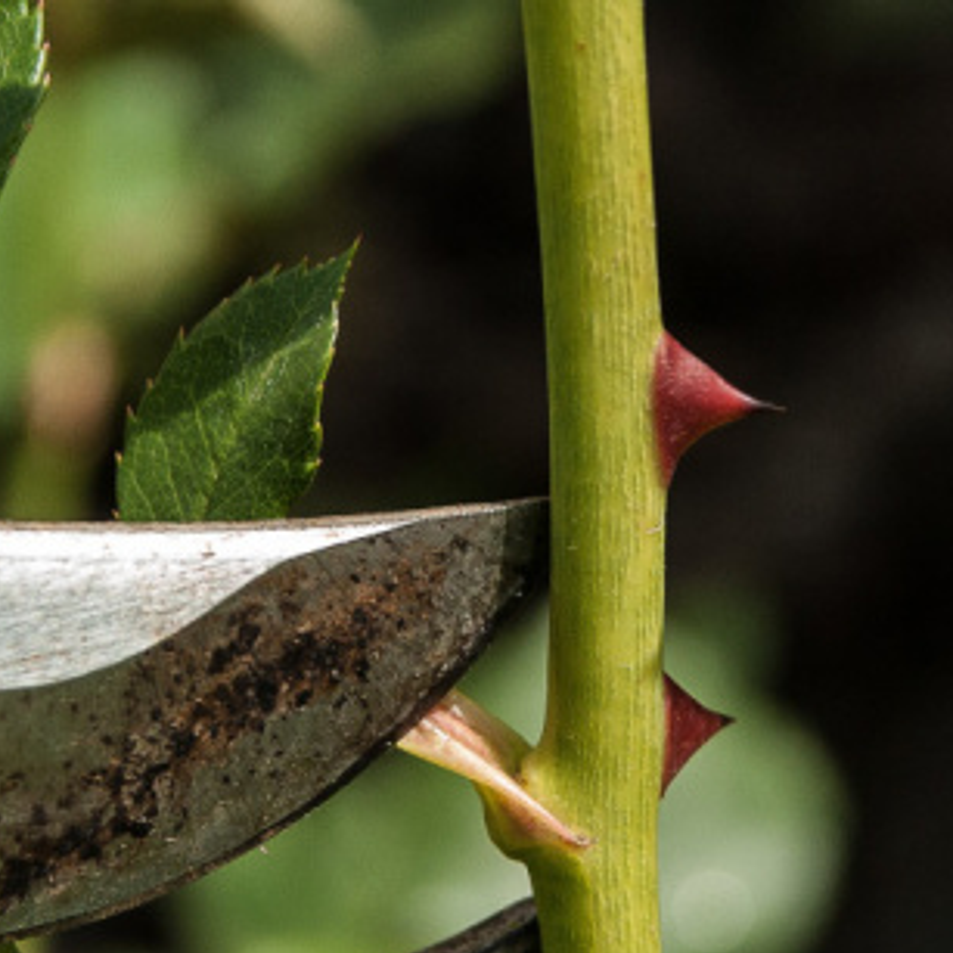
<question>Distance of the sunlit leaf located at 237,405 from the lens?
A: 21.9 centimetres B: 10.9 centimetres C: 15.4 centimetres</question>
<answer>A</answer>
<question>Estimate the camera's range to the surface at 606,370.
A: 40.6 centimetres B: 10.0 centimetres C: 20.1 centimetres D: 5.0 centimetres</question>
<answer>C</answer>
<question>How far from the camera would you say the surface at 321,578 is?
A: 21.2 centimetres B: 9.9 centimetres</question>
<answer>A</answer>
